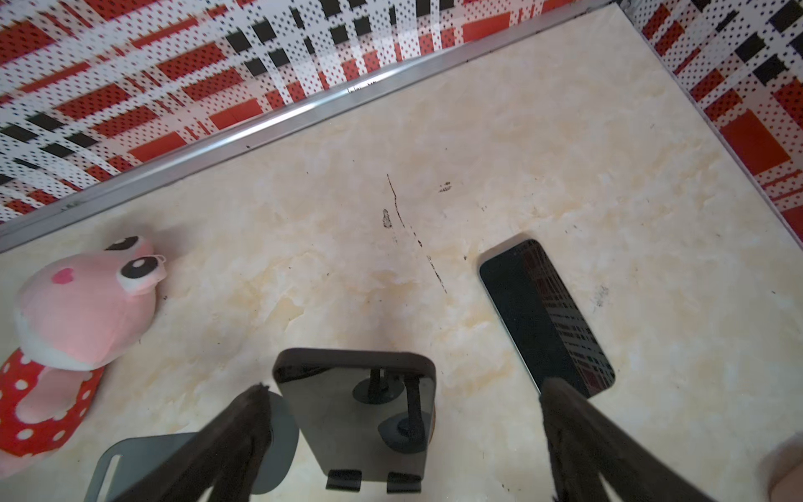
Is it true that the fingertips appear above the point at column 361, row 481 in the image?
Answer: Yes.
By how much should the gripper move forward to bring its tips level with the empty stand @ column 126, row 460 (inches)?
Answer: About 1.7 in.
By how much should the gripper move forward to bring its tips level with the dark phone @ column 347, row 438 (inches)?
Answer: About 1.5 in.
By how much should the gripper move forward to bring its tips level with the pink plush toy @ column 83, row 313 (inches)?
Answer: About 5.2 in.
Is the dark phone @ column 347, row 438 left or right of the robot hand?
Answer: Left.
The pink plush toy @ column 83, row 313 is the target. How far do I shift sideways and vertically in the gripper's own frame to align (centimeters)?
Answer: Left: 27.4 cm; down: 6.9 cm.
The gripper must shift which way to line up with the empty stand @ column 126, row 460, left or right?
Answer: Left.
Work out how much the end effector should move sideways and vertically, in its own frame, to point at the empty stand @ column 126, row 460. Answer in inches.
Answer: Left: 7.1 in; down: 4.3 in.
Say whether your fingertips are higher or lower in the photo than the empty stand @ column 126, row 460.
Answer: Higher.
